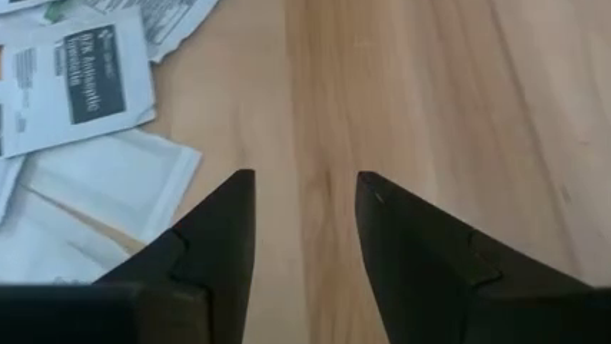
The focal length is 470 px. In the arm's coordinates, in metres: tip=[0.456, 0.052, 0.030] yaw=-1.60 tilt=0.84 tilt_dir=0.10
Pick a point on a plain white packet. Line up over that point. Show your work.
Plain white packet: at (116, 177)
Spot straight below the gripper: (318, 222)
Offset right in the picture ≈ -0.068 m
Offset up in the picture ≈ 0.017 m
Picture right, in the arm's axes = (cos(yaw), sin(yaw)) = (cos(-1.60), sin(-1.60)) = (-0.029, -1.000)
Picture up, in the arm's axes = (-sin(yaw), cos(yaw)) = (1.000, -0.029)
Move = offset right · picture right + offset up · picture up = -0.068 · (-0.029, -1.000) + 0.017 · (1.000, -0.029) = (0.019, 0.068) m
Goal = tip + move = (0.456, 0.052) + (0.019, 0.068) = (0.475, 0.120) m
Distance to move = √(0.019² + 0.068²) = 0.071 m
Lined up to begin with (within 0.02 m)? 0.071 ≥ 0.02, so no
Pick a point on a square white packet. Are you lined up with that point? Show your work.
Square white packet: at (76, 66)
Spot straight below the gripper: (318, 222)
Offset right in the picture ≈ -0.089 m
Offset up in the picture ≈ 0.059 m
Picture right, in the arm's axes = (cos(yaw), sin(yaw)) = (cos(-1.60), sin(-1.60)) = (-0.029, -1.000)
Picture up, in the arm's axes = (-sin(yaw), cos(yaw)) = (1.000, -0.029)
Move = offset right · picture right + offset up · picture up = -0.089 · (-0.029, -1.000) + 0.059 · (1.000, -0.029) = (0.062, 0.087) m
Goal = tip + move = (0.456, 0.052) + (0.062, 0.087) = (0.518, 0.139) m
Distance to move = √(0.062² + 0.087²) = 0.107 m
Lined up (within 0.02 m)? 0.107 ≥ 0.02, so no
